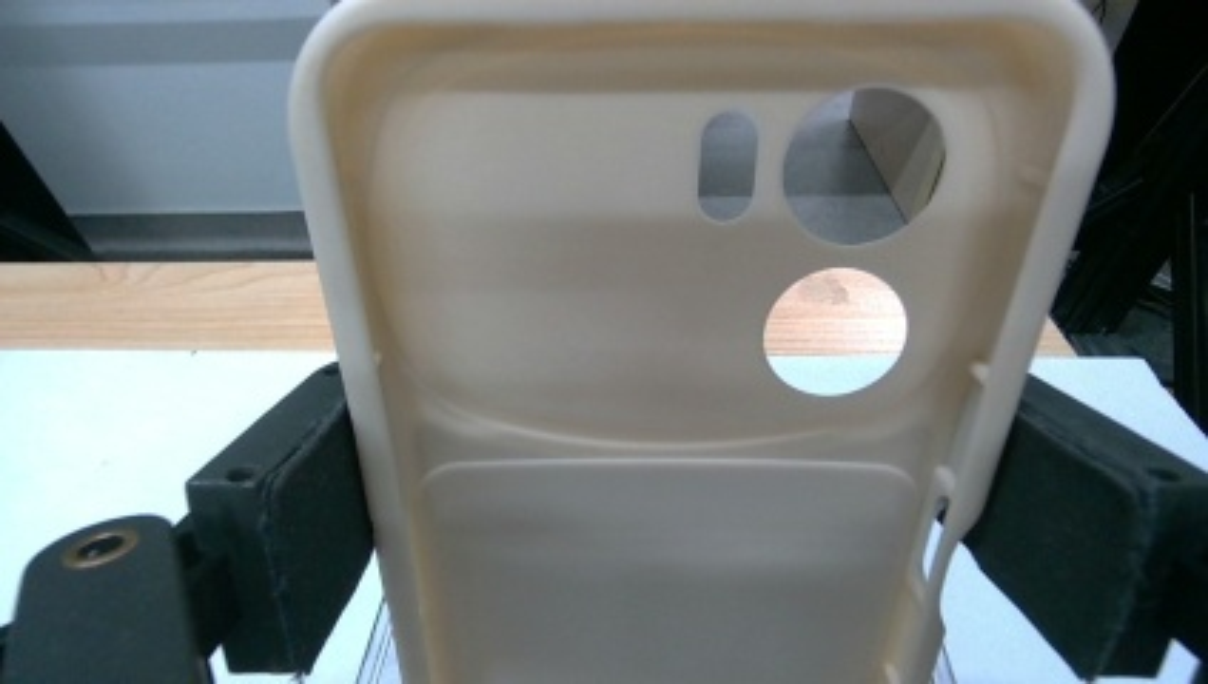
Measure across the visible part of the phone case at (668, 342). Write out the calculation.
Real size ≈ 7.5 cm
Endpoints: (337, 342), (1035, 342)
Size in pixels = 1035 - 337 = 698 px
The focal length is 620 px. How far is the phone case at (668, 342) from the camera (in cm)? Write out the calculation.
Distance from the camera = focal length * real size / size in pixels = 620 * 7.5 / 698 = 6.7 cm
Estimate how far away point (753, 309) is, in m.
0.070
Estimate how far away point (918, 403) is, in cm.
7.4
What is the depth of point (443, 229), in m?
0.065
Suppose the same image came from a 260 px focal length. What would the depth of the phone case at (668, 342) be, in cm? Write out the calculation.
Distance from the camera = focal length * real size / size in pixels = 260 * 7.5 / 698 = 2.8 cm
